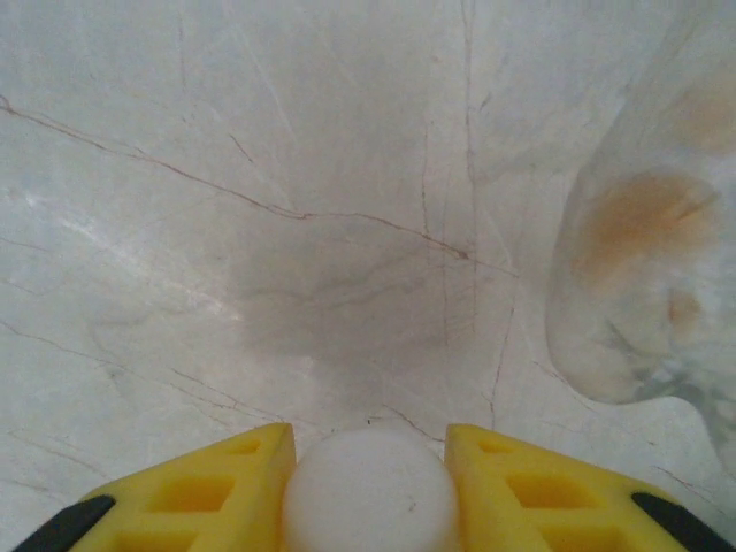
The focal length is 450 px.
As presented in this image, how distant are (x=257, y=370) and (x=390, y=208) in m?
0.05

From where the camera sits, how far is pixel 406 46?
84 millimetres

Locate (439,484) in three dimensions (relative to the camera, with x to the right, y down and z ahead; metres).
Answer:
(0.013, 0.036, 0.078)

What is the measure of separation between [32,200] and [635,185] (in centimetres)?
12.7

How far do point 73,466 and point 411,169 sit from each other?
0.388ft

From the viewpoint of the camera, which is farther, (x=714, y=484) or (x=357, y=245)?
(x=714, y=484)

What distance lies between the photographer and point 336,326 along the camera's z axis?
107 mm

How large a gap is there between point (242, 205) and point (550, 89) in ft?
0.22

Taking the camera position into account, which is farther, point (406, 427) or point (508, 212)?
point (406, 427)

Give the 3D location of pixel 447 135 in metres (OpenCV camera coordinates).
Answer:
(0.017, -0.029, 0.090)

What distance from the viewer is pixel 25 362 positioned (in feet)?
0.35

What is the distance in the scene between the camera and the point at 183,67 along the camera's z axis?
0.08 meters

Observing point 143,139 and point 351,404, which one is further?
point 351,404

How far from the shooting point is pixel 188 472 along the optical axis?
7.0 cm

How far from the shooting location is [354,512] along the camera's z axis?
0.244 feet

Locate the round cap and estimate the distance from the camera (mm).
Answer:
[370,492], 76 mm

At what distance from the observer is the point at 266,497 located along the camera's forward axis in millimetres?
69

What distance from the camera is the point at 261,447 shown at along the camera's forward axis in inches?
3.09
